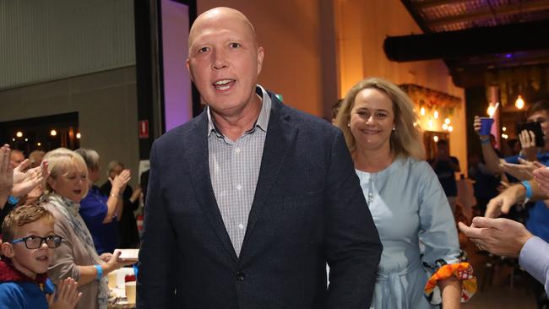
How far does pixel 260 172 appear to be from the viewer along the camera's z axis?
139 centimetres

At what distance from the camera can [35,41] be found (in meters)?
9.46

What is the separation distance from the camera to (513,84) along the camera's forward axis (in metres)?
14.4

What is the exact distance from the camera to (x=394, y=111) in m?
2.41

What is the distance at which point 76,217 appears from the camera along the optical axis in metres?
2.95

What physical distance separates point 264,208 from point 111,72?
8.01 m

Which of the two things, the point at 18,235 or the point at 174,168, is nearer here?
the point at 174,168

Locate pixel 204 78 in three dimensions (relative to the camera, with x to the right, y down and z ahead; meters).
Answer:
(-0.18, -0.20, 1.44)

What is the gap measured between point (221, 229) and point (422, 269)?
3.76 feet

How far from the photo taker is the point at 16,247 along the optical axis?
2266 mm

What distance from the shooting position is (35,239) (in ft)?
7.52

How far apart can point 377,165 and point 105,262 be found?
1564 mm

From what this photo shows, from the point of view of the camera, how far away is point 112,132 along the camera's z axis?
8.80 meters

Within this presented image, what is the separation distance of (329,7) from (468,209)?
4505 millimetres

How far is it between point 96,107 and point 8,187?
23.3 feet

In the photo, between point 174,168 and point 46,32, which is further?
point 46,32

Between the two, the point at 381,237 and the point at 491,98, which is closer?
the point at 381,237

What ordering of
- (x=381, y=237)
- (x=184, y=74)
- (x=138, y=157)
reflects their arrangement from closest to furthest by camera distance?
1. (x=381, y=237)
2. (x=184, y=74)
3. (x=138, y=157)

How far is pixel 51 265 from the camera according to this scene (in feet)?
8.52

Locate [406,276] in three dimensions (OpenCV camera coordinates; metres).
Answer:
(0.52, 0.48, 2.16)

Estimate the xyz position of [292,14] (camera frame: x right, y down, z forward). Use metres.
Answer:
(0.29, -2.25, 8.78)

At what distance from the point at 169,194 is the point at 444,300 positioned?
1181 millimetres

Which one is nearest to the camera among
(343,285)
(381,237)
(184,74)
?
(343,285)
